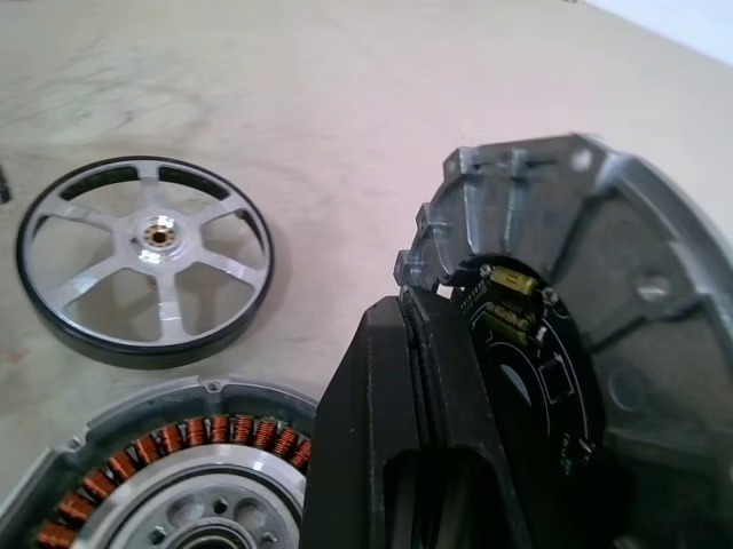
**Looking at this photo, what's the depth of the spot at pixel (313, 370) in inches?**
6.1

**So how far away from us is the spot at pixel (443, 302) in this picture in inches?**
3.3

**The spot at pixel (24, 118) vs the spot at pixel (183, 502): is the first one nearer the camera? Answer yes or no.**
no

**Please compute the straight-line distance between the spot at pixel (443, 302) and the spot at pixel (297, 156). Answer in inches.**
7.0

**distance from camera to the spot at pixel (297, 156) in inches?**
9.5

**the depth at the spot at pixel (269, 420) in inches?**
5.1

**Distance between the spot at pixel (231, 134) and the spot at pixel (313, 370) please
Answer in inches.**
6.1

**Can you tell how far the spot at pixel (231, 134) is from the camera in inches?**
9.8

